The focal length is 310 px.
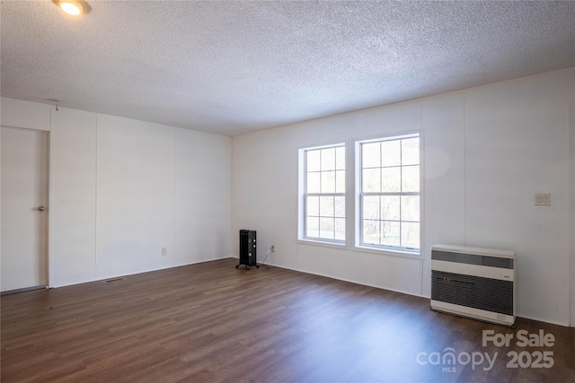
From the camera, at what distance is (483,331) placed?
9.75ft

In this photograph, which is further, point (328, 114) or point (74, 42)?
point (328, 114)

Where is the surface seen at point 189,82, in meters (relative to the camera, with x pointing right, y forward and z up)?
(-1.13, 3.51, 1.25)

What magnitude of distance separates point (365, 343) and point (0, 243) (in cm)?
479

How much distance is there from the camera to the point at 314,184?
5434 millimetres

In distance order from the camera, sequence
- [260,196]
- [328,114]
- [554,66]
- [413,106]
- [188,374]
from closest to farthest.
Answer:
[188,374] → [554,66] → [413,106] → [328,114] → [260,196]

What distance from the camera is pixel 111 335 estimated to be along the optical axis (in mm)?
2861

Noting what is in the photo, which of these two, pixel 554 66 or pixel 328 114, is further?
pixel 328 114

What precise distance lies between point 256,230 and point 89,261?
2.84m

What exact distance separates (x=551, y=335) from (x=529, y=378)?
3.13 feet

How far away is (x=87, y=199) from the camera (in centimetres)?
473

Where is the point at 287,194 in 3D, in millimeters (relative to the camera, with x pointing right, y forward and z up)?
(-8, 5633, -50)

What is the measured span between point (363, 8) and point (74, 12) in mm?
2022

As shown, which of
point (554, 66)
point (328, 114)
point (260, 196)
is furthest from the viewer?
point (260, 196)

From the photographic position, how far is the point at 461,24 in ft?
7.63

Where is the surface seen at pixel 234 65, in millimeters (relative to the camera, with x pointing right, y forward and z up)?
(-520, 3027, 1253)

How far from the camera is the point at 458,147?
147 inches

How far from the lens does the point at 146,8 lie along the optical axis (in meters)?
2.13

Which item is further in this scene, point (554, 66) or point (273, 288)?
point (273, 288)

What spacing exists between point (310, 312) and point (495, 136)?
2903 mm

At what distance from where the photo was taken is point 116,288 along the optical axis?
4.35m

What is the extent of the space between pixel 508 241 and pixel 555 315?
31.8 inches

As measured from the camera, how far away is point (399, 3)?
81.2 inches
